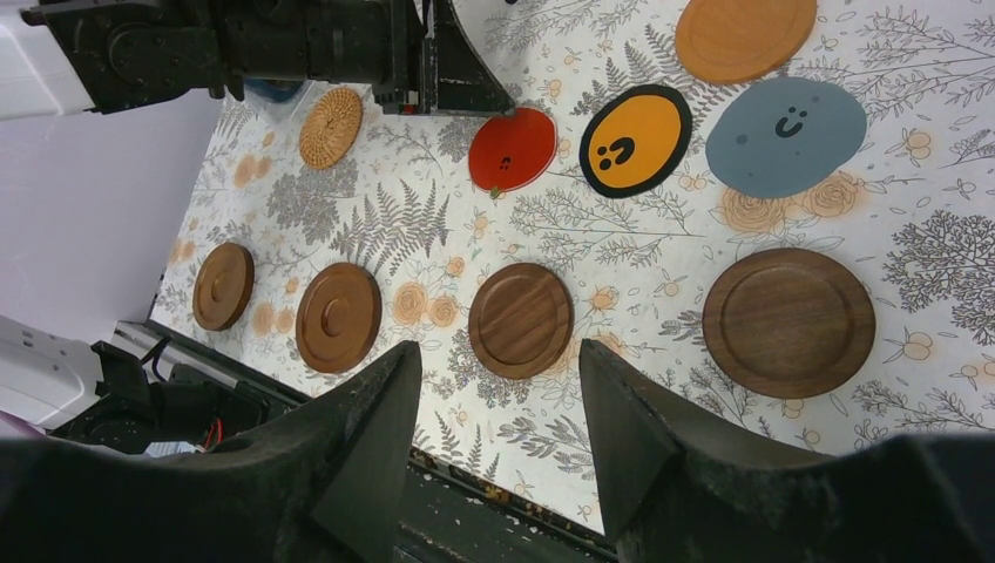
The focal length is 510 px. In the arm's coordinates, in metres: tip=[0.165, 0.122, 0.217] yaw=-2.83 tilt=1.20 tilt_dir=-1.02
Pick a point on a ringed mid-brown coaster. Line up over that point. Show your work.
Ringed mid-brown coaster: at (789, 310)
Where the gripper would land: (677, 389)
Gap right in the picture ≈ 0.069 m
Gap up in the picture ≈ 0.043 m
Picture right, in the arm's axes = (cos(yaw), sin(yaw)) = (cos(-2.83), sin(-2.83)) = (-0.952, -0.307)
Picture up, in the arm's axes = (-sin(yaw), cos(yaw)) = (0.307, -0.952)
Move = gap right * picture right + gap up * picture up = 0.069 * (-0.952, -0.307) + 0.043 * (0.307, -0.952) = (-0.052, -0.062) m
New position = tip + move = (0.165, 0.122) + (-0.052, -0.062) = (0.113, 0.060) m
Length of the move = sqrt((-0.052)^2 + (-0.062)^2) = 0.081 m
Lined up to begin with (within 0.02 m)? 0.081 >= 0.02, so no
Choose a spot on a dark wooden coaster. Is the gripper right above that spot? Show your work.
Dark wooden coaster: at (340, 302)
Where the gripper would land: (677, 389)
Gap right in the picture ≈ -0.310 m
Gap up in the picture ≈ 0.094 m
Picture right, in the arm's axes = (cos(yaw), sin(yaw)) = (cos(-2.83), sin(-2.83)) = (-0.952, -0.307)
Picture up, in the arm's axes = (-sin(yaw), cos(yaw)) = (0.307, -0.952)
Move = gap right * picture right + gap up * picture up = -0.310 * (-0.952, -0.307) + 0.094 * (0.307, -0.952) = (0.324, 0.006) m
New position = tip + move = (0.165, 0.122) + (0.324, 0.006) = (0.489, 0.128) m
Length of the move = sqrt(0.324^2 + 0.006^2) = 0.324 m
Lined up (within 0.02 m)? 0.324 >= 0.02, so no
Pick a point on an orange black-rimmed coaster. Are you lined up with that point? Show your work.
Orange black-rimmed coaster: at (637, 134)
Where the gripper would land: (677, 389)
Gap right in the picture ≈ -0.012 m
Gap up in the picture ≈ 0.187 m
Picture right, in the arm's axes = (cos(yaw), sin(yaw)) = (cos(-2.83), sin(-2.83)) = (-0.952, -0.307)
Picture up, in the arm's axes = (-sin(yaw), cos(yaw)) = (0.307, -0.952)
Move = gap right * picture right + gap up * picture up = -0.012 * (-0.952, -0.307) + 0.187 * (0.307, -0.952) = (0.069, -0.174) m
New position = tip + move = (0.165, 0.122) + (0.069, -0.174) = (0.234, -0.052) m
Length of the move = sqrt(0.069^2 + (-0.174)^2) = 0.187 m
Lined up (within 0.02 m)? 0.187 >= 0.02, so no
